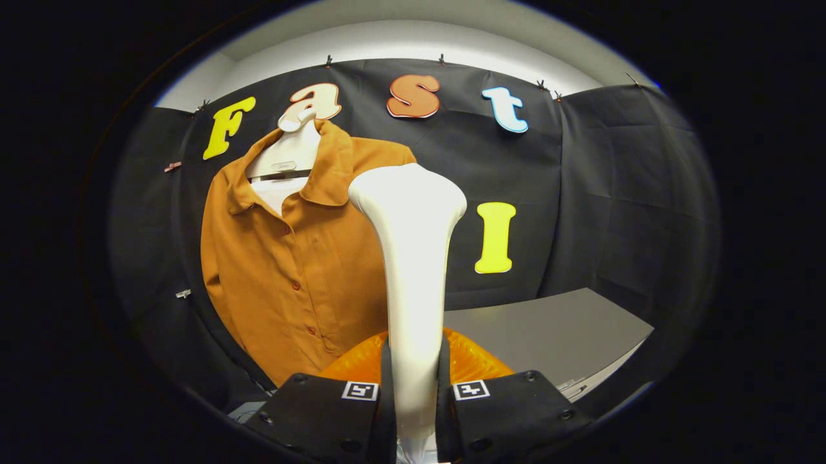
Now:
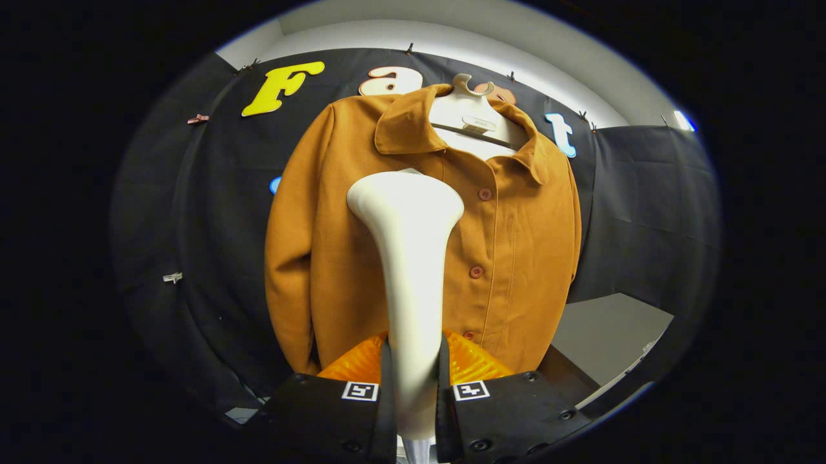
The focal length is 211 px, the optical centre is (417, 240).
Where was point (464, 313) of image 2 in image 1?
[297, 313]
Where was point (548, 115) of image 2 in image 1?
[487, 91]
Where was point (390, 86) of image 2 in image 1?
[308, 107]
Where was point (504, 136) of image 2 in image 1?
[313, 166]
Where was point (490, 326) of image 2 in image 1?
[322, 325]
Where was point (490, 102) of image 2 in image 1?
[317, 128]
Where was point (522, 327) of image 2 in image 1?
[357, 330]
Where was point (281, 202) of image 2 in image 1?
[205, 251]
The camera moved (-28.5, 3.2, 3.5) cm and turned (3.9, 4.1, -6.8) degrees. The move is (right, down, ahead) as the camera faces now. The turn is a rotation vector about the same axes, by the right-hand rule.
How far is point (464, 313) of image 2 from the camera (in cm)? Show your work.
In image 1: (297, 313)
Lens distortion: too large to triangulate
Depth by eye ≈ 22.7 cm
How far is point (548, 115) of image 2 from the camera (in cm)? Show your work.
In image 1: (487, 91)
Lens distortion: too large to triangulate
Depth by eye ≈ 67.1 cm
